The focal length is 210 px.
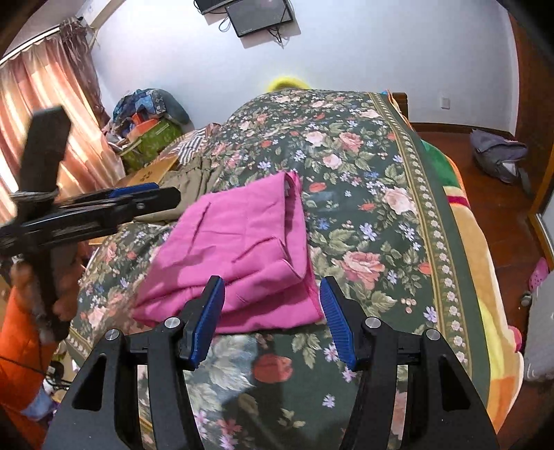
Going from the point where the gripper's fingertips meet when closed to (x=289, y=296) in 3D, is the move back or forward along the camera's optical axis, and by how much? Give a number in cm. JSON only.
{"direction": "forward", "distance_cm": 3.7}

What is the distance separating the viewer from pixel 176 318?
0.077 meters

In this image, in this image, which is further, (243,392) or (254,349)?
(254,349)

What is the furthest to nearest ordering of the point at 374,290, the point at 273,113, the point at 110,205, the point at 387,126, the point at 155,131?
the point at 155,131 → the point at 273,113 → the point at 387,126 → the point at 374,290 → the point at 110,205

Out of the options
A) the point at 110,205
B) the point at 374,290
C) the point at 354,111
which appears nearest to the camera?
the point at 110,205

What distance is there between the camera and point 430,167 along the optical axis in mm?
291

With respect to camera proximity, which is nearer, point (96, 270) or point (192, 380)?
point (192, 380)

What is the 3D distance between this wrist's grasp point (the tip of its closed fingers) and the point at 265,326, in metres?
0.050

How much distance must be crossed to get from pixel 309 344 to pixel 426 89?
1808 millimetres

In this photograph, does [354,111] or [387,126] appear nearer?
[387,126]

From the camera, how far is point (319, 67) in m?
1.140

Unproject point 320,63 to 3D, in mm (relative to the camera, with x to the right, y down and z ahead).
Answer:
(350, -1150, 1116)

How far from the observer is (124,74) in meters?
1.264

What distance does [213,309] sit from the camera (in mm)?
92

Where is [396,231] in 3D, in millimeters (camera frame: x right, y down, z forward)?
(163, 2, 242)

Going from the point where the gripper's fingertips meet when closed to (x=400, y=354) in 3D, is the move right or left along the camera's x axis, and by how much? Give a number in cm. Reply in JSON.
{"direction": "right", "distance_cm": 4.8}

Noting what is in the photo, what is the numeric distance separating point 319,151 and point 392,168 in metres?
0.141

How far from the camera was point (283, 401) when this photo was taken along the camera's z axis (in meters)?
0.116

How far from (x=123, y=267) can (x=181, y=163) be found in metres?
0.770

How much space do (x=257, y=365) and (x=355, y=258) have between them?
6.05 inches

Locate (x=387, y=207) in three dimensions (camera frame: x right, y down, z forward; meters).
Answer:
(0.167, -0.032, 0.270)

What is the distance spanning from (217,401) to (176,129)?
2.003 meters

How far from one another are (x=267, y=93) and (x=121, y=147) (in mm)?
1463

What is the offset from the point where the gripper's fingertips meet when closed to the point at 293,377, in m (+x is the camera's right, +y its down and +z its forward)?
(0.016, 0.073, 0.001)

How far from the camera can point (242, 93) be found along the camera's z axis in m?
1.406

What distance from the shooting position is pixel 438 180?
10.73 inches

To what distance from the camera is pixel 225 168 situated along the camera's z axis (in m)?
0.456
